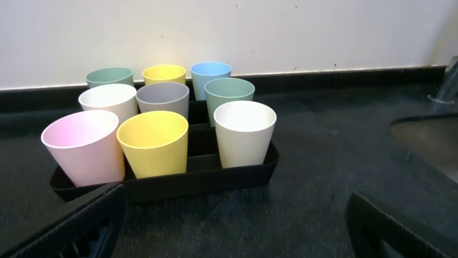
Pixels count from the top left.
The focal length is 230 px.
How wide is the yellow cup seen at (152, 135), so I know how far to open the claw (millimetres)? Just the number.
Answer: 66
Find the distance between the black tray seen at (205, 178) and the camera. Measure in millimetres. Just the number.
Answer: 273
